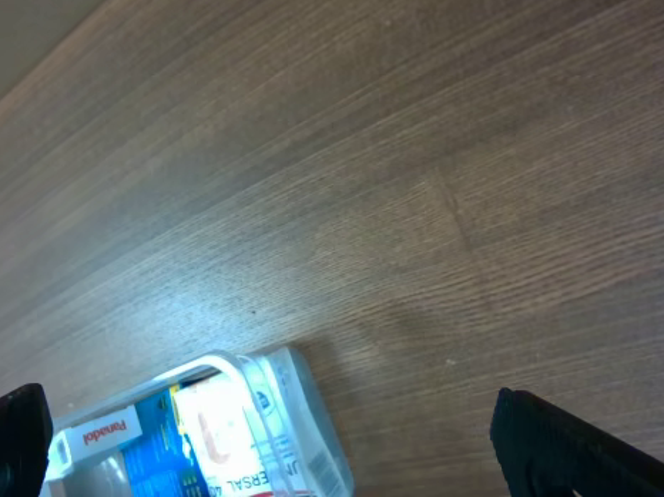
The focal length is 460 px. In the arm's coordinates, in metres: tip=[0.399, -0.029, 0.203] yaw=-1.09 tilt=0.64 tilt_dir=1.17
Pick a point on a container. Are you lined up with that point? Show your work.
Container: at (261, 382)
Where the gripper would land if lowered straight down: (432, 313)
Gap right in the image: about -0.097 m
Gap up in the image: about -0.044 m
Image right, in the arm's axes = (cos(yaw), sin(yaw)) = (cos(-1.09), sin(-1.09)) = (0.462, -0.887)
Image up, in the arm's axes = (-sin(yaw), cos(yaw)) = (0.887, 0.462)
Move = gap right * image right + gap up * image up = -0.097 * (0.462, -0.887) + (-0.044) * (0.887, 0.462) = (-0.084, 0.066) m
Goal = tip + move = (0.399, -0.029) + (-0.084, 0.066) = (0.315, 0.037) m
Length of the move = sqrt((-0.084)^2 + 0.066^2) = 0.107 m
Lined up (within 0.02 m)? 0.107 >= 0.02, so no
